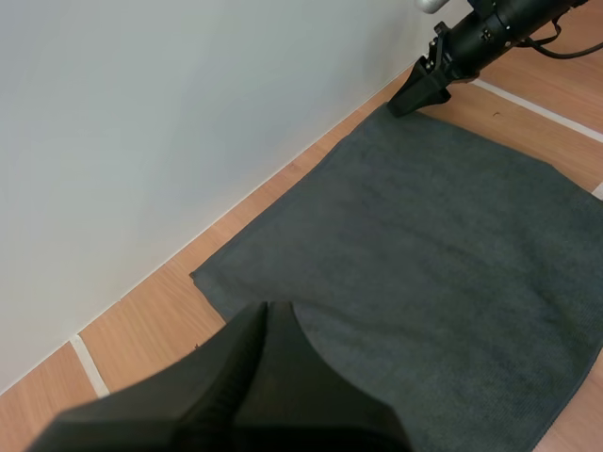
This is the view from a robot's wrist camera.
Relative to the camera, the surface at (509, 214) sits at a depth of 15.9 inches.
In the comparison between the surface at (446, 131) and the surface at (266, 386), the closer to the camera is the surface at (266, 386).
In the comparison between the surface at (539, 159) and the surface at (154, 77), the closer to the camera is the surface at (154, 77).
The surface at (161, 174) is at a depth of 14.6 inches.
